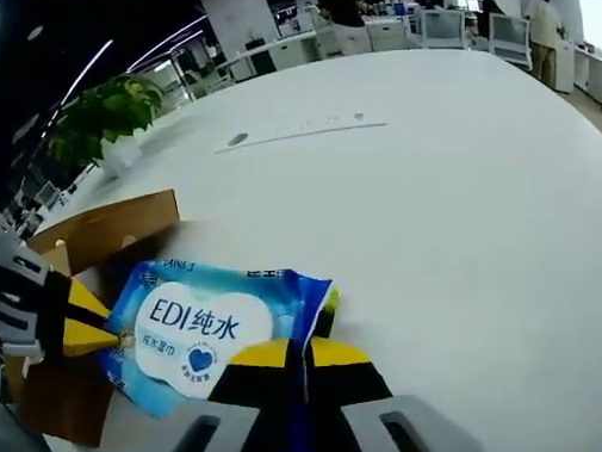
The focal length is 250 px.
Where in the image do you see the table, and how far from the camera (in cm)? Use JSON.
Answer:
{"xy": [464, 184], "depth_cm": 20.0}

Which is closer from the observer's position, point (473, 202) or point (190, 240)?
point (473, 202)

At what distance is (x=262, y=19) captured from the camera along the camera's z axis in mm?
3935

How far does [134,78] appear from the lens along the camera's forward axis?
494 millimetres

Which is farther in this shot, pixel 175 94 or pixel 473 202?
pixel 175 94

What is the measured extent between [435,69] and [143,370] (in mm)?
696

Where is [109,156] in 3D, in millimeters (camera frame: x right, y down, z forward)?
(-543, -198, 541)

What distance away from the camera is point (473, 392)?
9.4 centimetres

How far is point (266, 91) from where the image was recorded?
24.56 inches

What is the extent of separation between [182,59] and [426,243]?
6.574m

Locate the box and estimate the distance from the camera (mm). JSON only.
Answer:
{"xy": [112, 233], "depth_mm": 184}

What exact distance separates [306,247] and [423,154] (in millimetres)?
166

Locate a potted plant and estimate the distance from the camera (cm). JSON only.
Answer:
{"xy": [100, 113], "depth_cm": 44.6}

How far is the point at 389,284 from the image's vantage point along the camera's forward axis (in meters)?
0.163

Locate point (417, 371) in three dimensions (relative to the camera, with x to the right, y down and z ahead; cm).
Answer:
(6.8, 8.5, 11.7)

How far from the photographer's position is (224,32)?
4.046 meters

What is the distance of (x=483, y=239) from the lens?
15.8 centimetres

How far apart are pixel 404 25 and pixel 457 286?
2.918m

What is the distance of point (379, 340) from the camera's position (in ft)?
0.456

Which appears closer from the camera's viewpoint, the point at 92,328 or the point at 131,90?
the point at 92,328
